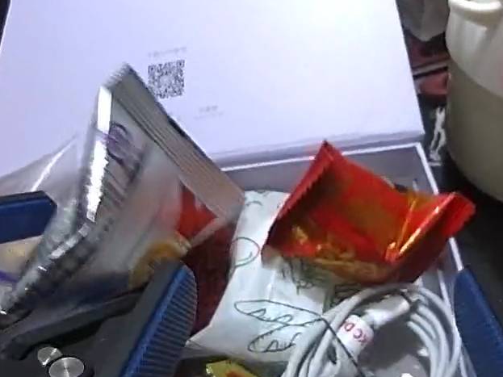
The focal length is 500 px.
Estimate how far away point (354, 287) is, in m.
0.170
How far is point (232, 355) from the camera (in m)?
0.160
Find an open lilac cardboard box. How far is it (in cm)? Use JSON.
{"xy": [421, 163], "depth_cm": 20.0}
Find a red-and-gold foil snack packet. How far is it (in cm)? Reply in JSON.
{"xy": [368, 219], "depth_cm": 15.8}
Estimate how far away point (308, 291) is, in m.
0.166
